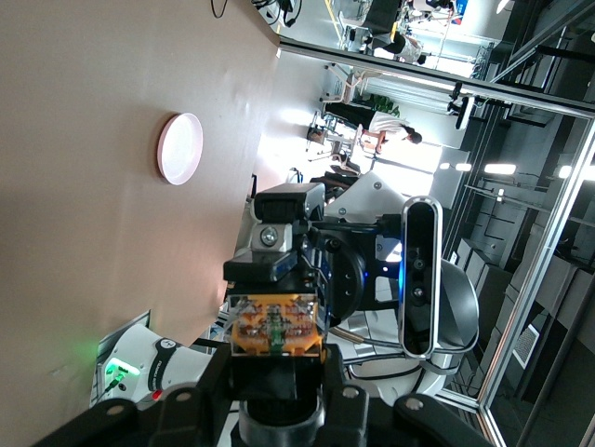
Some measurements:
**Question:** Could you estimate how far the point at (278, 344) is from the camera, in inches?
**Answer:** Roughly 5.7 inches.

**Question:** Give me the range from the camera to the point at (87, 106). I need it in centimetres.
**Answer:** Roughly 62.4 centimetres.

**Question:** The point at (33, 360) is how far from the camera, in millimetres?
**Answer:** Roughly 670 millimetres.

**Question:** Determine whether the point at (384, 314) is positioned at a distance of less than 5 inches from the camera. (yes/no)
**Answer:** No.

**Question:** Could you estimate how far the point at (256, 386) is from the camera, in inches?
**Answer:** Roughly 5.7 inches.

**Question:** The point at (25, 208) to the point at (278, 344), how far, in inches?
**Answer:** Roughly 23.7 inches.

